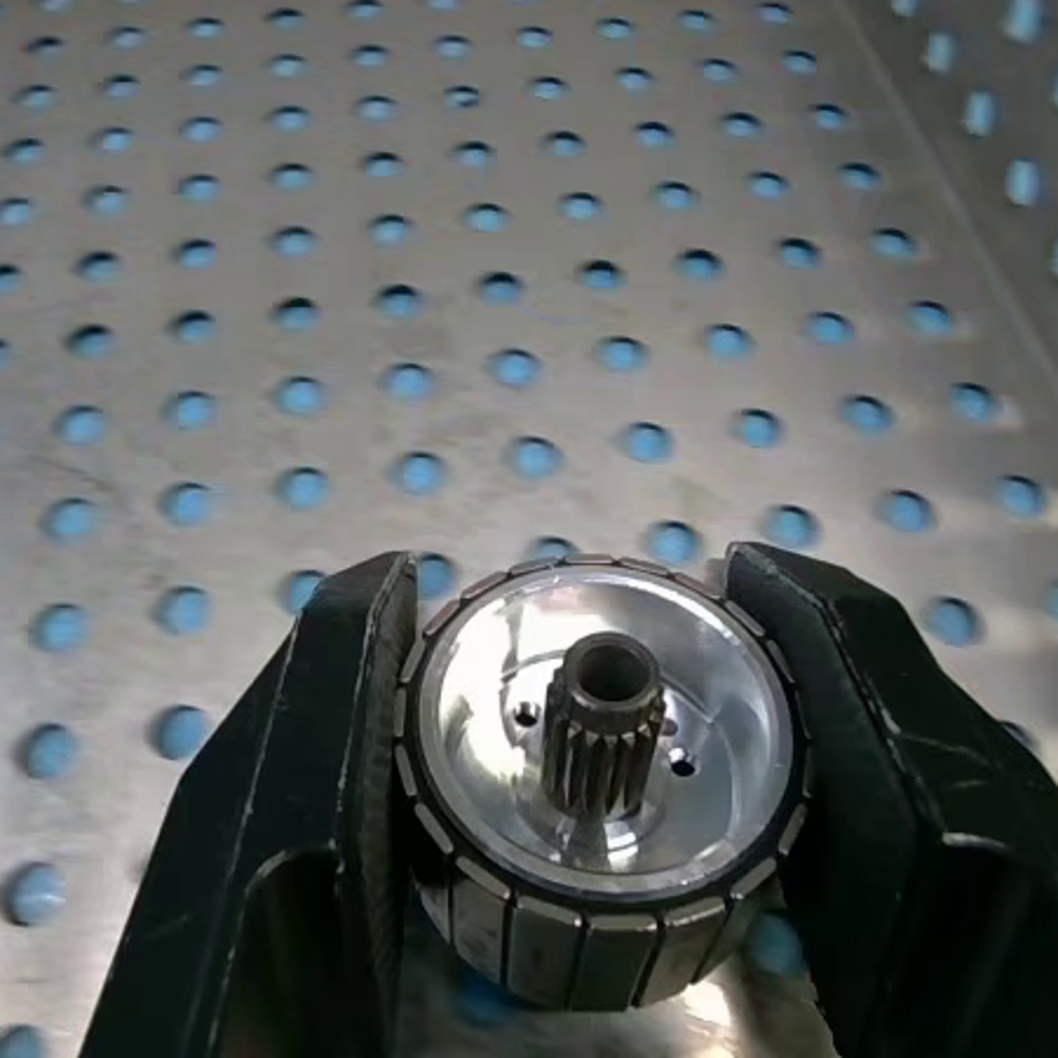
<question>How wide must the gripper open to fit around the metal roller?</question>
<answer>~3.3 cm</answer>
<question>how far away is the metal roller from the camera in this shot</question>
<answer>~7.4 cm</answer>
